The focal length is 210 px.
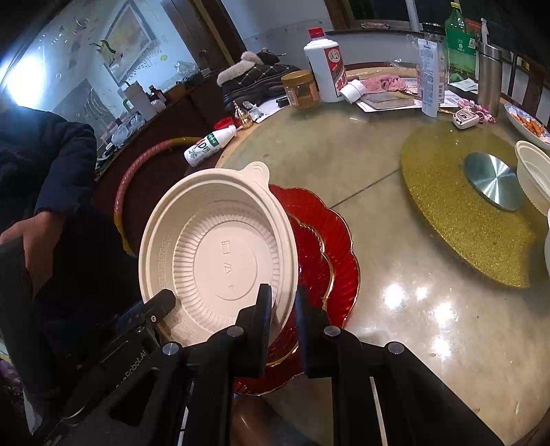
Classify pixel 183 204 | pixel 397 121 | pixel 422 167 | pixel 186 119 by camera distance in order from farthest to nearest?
pixel 186 119
pixel 397 121
pixel 422 167
pixel 183 204

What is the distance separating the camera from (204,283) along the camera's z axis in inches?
7.30

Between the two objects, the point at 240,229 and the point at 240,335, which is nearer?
the point at 240,335

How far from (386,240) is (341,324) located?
0.142 meters

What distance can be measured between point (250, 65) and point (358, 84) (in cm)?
34.0

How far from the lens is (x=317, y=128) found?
399 millimetres

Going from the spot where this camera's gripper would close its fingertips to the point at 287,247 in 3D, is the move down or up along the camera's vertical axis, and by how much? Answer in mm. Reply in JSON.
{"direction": "up", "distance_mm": 30}

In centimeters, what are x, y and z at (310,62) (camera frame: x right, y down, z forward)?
(6.4, -37.5, 33.7)

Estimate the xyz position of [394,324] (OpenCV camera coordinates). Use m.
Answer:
(0.116, 0.090, 0.182)

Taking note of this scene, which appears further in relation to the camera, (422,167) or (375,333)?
(422,167)

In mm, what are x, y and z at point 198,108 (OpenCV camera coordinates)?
(-520, -809, 1091)

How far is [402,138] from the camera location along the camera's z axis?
1.022 feet

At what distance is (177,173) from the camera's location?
1.061 m

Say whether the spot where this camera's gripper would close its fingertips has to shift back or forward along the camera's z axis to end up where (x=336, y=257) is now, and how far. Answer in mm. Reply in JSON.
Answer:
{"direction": "forward", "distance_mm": 39}

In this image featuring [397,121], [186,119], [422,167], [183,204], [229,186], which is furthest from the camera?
[186,119]

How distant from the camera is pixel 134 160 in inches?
34.25

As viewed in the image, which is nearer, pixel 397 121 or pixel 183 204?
pixel 183 204

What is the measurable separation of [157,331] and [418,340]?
0.245 meters

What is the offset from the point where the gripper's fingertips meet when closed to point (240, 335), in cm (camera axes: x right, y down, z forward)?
(-1.8, 0.4, -5.0)

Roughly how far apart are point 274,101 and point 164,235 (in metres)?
0.557

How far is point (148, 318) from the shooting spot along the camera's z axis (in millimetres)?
125

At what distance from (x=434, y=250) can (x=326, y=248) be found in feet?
0.472

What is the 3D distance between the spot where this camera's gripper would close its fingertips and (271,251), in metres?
0.042

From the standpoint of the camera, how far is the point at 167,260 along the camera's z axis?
0.182 meters

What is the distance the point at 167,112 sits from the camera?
3.071 ft

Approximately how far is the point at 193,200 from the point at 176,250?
0.173 ft

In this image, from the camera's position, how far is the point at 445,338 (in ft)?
0.494
